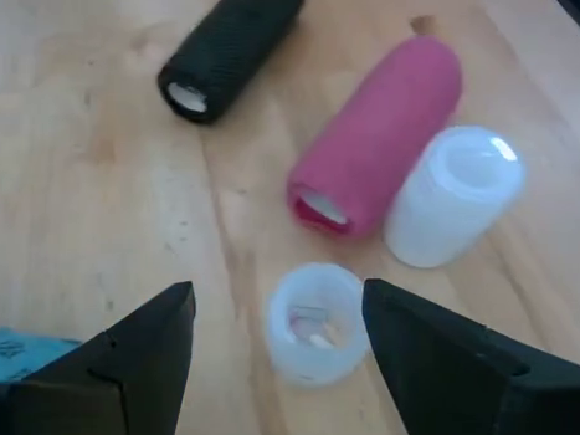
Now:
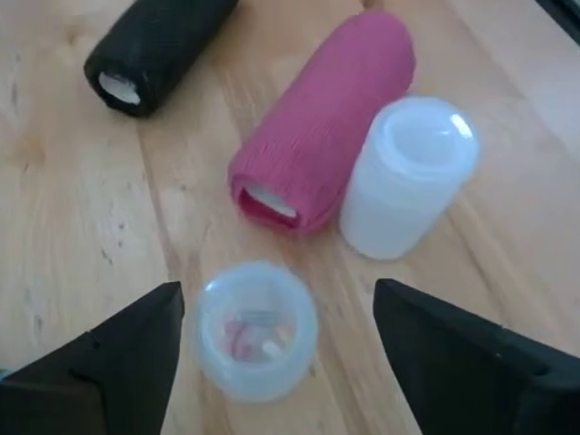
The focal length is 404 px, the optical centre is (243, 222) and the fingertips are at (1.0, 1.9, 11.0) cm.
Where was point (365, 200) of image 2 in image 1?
[413, 213]
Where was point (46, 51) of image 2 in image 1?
[115, 58]
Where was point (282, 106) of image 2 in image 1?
[338, 122]
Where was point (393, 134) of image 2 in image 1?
[444, 157]
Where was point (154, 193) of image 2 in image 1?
[215, 194]
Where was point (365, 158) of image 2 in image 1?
[417, 176]
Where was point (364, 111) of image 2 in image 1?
[414, 131]
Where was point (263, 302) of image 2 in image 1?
[315, 299]
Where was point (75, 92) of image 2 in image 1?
[142, 98]
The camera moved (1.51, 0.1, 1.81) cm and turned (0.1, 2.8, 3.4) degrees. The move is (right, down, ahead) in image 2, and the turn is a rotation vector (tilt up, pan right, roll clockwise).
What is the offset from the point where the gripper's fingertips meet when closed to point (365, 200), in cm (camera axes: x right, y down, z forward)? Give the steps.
Same point in image 1: (413, 213)
Lens distortion: small
With the camera's turn undone = (413, 213) rotated by (-0.1, -2.8, -3.4) degrees = (389, 205)
Disparity in x = 389 - 365 = 24 px
Pixels from centre = 389 - 243 = 146 px
Depth = (focal length * move right - pixels from centre * move ahead) / disparity = (404 * 1.51 - 146 * 1.81) / 24 = (610.04 - 264.26) / 24 = 345.78 / 24 = 14.4 cm
Right of the camera = (x - centre x) * depth / focal length = (365 - 243) * 14.4 / 404 = 4.3 cm
Down from the camera = (y - centre y) * depth / focal length = (200 - 222) * 14.4 / 404 = -0.8 cm
From the fingertips = (right, down, depth) - fingertips = (4.3, -0.8, 14.4) - (1.0, 1.9, 11.0) = (3.3, -2.7, 3.4) cm
Is that point where the fingertips would close? no
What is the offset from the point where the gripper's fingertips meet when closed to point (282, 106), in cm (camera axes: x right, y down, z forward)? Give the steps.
Same point in image 1: (338, 122)
Lens distortion: small
With the camera's turn undone = (338, 122) rotated by (-0.1, -2.8, -3.4) degrees = (311, 119)
Disparity in x = 311 - 282 = 29 px
Pixels from centre = 311 - 243 = 68 px
Depth = (focal length * move right - pixels from centre * move ahead) / disparity = (404 * 1.51 - 68 * 1.81) / 29 = (610.04 - 123.08) / 29 = 486.96 / 29 = 16.8 cm
Right of the camera = (x - centre x) * depth / focal length = (282 - 243) * 16.8 / 404 = 1.6 cm
Down from the camera = (y - centre y) * depth / focal length = (106 - 222) * 16.8 / 404 = -4.8 cm
From the fingertips = (right, down, depth) - fingertips = (1.6, -4.8, 16.8) - (1.0, 1.9, 11.0) = (0.6, -6.7, 5.8) cm
Is that point where the fingertips would close? no
